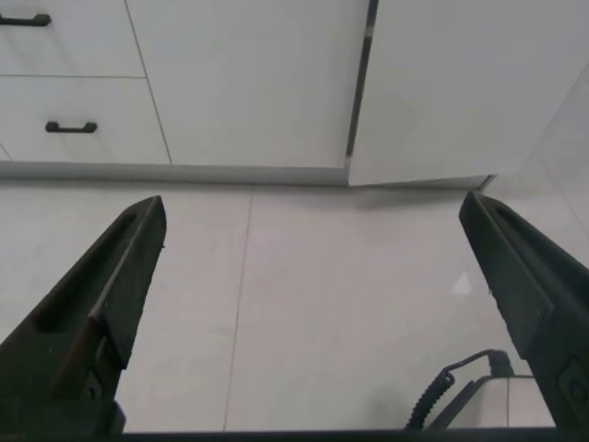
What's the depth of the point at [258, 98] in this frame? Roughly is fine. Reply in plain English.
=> Along the camera's viewing axis, the point at [258, 98] is 76 cm out.
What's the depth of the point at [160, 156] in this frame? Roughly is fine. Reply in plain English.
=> Along the camera's viewing axis, the point at [160, 156] is 87 cm out.
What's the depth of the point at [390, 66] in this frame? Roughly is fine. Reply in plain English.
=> Along the camera's viewing axis, the point at [390, 66] is 71 cm out.
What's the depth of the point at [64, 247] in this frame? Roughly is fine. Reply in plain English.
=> Along the camera's viewing axis, the point at [64, 247] is 86 cm out.
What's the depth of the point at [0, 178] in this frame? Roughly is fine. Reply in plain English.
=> Along the camera's viewing axis, the point at [0, 178] is 99 cm out.
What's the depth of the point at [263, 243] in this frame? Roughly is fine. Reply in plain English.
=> Along the camera's viewing axis, the point at [263, 243] is 89 cm out.
